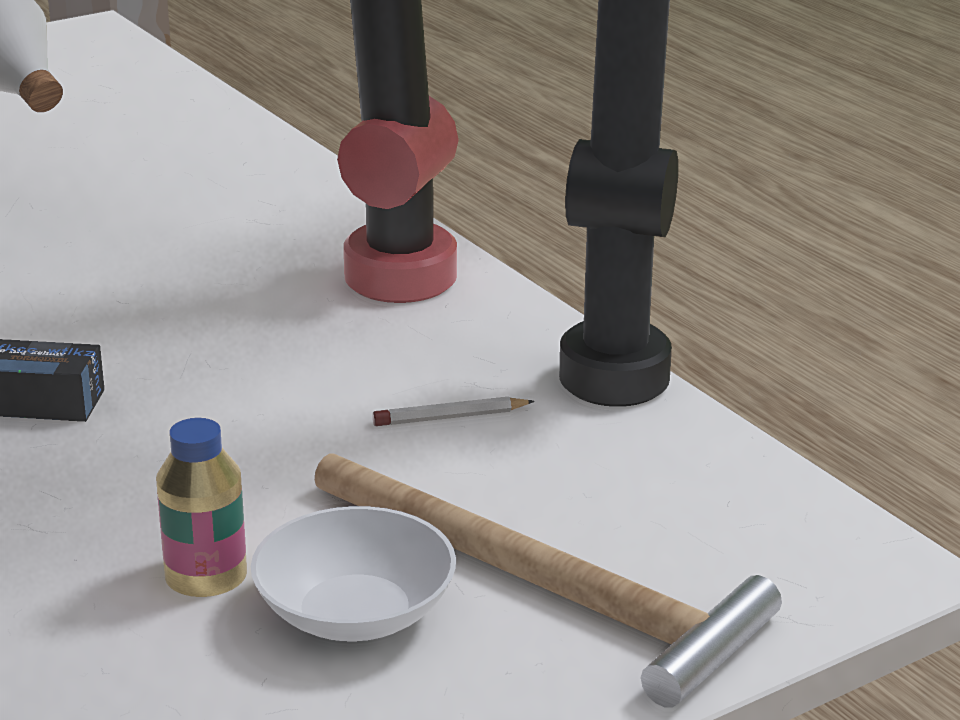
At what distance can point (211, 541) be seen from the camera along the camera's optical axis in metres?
1.151

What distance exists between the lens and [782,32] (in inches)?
163.44

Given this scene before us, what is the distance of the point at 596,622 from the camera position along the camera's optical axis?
3.764 ft

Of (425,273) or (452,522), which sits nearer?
(452,522)

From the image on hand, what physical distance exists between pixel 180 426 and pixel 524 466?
0.857ft

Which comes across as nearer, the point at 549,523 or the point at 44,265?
the point at 549,523

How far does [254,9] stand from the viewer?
4.274 meters

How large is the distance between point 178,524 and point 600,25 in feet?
1.413

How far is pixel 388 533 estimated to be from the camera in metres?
1.188

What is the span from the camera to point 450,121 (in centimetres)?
150.6

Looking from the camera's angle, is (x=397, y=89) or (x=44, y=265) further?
(x=44, y=265)

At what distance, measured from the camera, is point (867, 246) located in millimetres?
3203

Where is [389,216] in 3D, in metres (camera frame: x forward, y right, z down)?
(1.497, -0.070, -0.111)

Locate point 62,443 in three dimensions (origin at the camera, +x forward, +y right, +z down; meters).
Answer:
(1.326, -0.286, 0.057)

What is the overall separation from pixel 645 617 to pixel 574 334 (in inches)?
12.63

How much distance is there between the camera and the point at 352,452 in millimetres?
1317

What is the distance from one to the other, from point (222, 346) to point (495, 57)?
2.638 m
